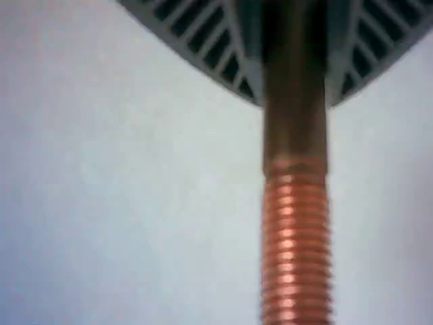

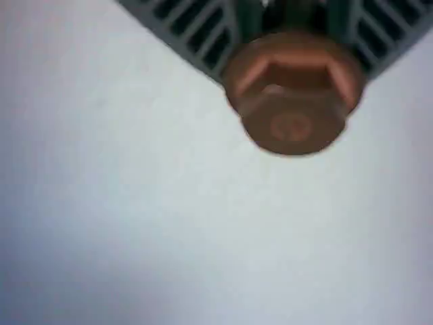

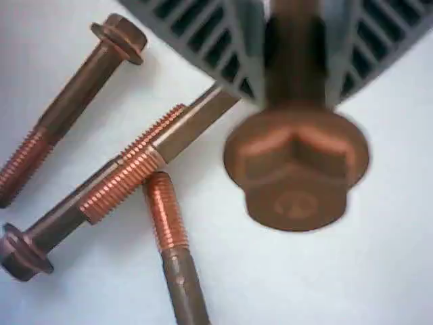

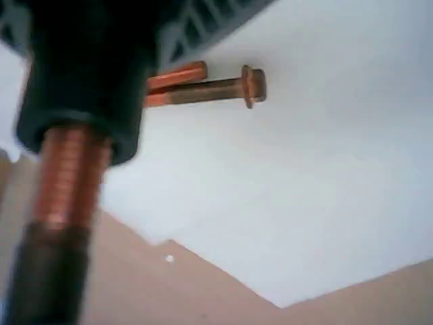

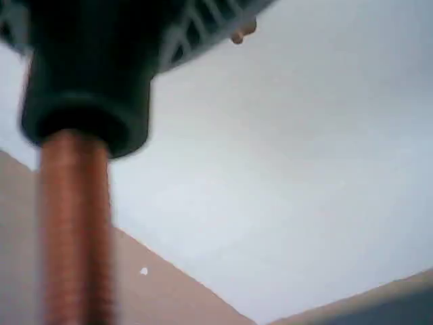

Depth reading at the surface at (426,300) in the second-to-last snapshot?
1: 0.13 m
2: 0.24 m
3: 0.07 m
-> 2
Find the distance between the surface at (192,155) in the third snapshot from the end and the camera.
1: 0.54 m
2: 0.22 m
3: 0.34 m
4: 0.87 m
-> 2
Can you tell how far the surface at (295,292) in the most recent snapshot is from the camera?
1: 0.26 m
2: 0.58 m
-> 1
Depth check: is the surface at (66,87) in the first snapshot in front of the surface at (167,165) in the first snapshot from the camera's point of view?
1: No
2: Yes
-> 2
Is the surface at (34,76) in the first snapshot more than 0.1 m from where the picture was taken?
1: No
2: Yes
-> 2
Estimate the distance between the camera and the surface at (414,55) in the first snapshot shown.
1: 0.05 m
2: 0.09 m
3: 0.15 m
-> 3
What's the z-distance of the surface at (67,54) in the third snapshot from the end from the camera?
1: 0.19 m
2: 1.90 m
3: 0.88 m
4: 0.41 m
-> 1
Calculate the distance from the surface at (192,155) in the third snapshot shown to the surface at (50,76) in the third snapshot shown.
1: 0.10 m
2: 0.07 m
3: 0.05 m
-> 1
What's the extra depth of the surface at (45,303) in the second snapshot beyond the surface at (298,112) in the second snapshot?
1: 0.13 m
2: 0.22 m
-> 2
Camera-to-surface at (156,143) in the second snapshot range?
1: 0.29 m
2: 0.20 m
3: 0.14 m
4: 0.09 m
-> 1
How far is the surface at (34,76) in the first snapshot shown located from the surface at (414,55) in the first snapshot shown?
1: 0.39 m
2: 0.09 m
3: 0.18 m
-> 3
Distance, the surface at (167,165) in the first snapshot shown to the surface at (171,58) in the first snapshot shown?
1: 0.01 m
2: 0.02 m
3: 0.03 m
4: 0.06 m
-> 4
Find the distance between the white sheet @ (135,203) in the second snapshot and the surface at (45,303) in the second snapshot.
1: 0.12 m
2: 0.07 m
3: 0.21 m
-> 1
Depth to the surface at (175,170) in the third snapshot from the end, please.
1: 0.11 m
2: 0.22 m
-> 2
